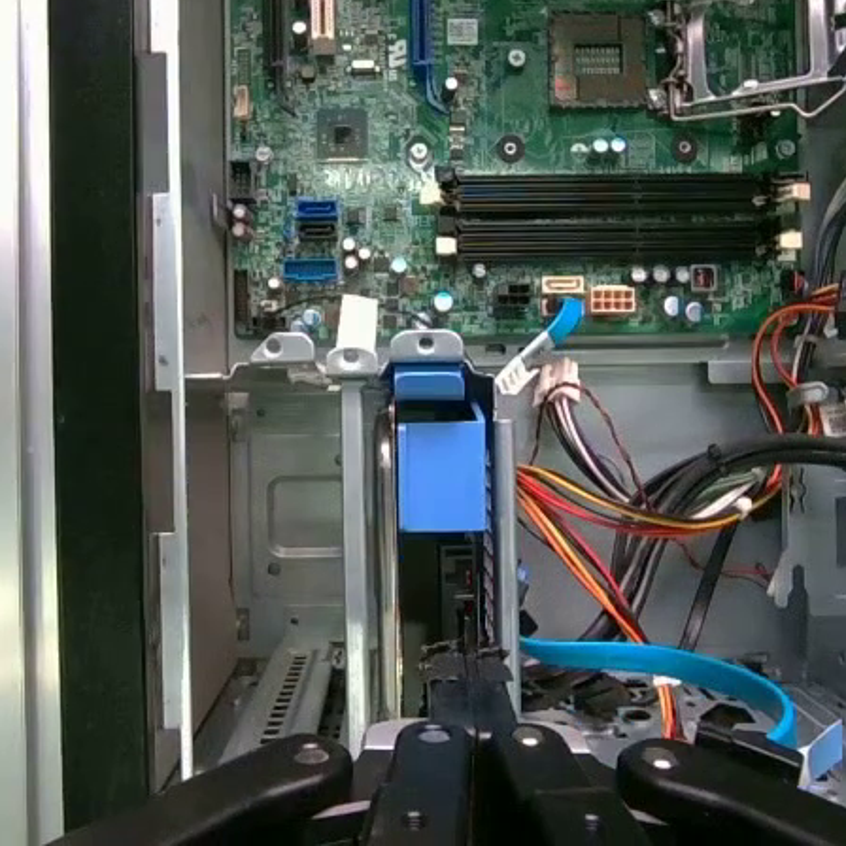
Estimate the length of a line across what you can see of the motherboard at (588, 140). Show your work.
Physical size ≈ 24.3 cm
Endpoints: (229, 140), (799, 140)
Apparent size = 799 − 229 = 570 px
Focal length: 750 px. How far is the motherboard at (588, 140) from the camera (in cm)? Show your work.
Distance from the camera = focal length × physical size ÷ apparent size = 750 × 24.3 ÷ 570 = 32.0 cm
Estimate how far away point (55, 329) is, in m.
0.161
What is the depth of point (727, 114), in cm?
30.6
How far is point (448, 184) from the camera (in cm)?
29.8
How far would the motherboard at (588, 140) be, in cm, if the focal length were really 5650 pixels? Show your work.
Distance from the camera = focal length × physical size ÷ apparent size = 5650 × 24.3 ÷ 570 = 240.9 cm
